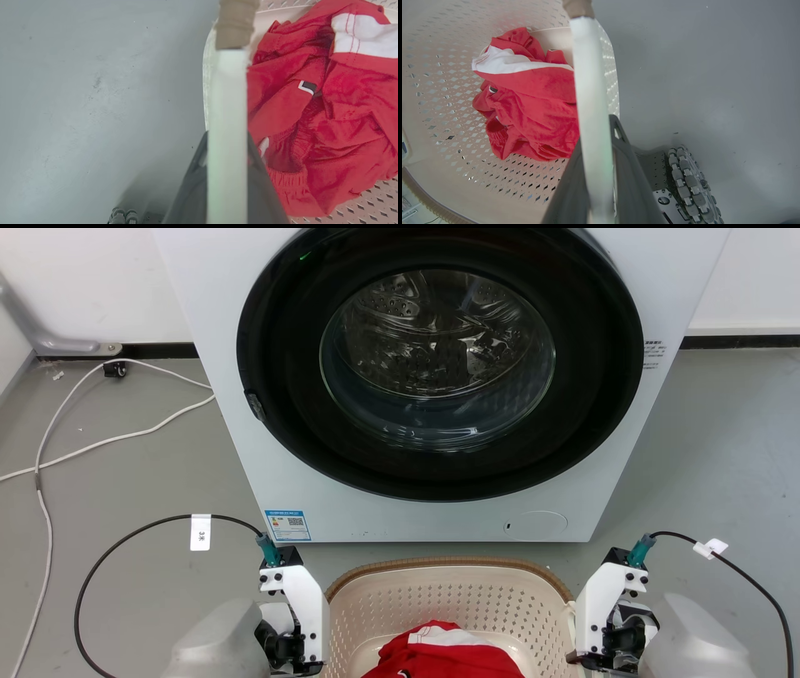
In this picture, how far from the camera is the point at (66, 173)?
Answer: 41.3 cm
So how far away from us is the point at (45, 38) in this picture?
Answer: 37.1 cm
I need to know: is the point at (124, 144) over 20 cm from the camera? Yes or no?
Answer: yes
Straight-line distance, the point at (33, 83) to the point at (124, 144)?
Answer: 15.8 cm
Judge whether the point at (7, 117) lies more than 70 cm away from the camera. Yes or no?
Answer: no
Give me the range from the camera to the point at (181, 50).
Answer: 39.3 cm
